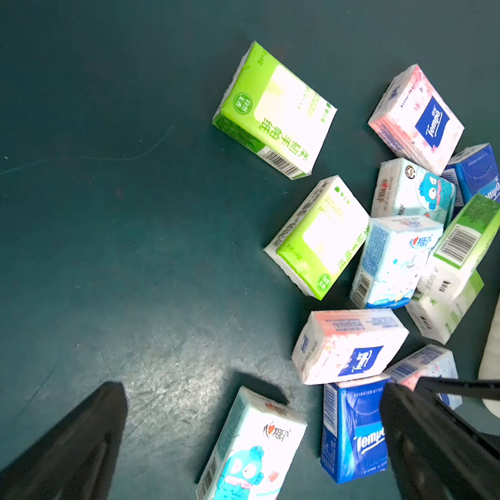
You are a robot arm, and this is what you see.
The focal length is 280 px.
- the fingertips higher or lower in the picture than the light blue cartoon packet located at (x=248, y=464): higher
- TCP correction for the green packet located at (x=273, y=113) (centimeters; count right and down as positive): (1.2, -7.6)
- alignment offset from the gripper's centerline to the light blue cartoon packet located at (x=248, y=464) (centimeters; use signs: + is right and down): (-0.5, 12.1)
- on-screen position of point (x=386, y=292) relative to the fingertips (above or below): above
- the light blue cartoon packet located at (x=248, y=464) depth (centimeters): 18.8
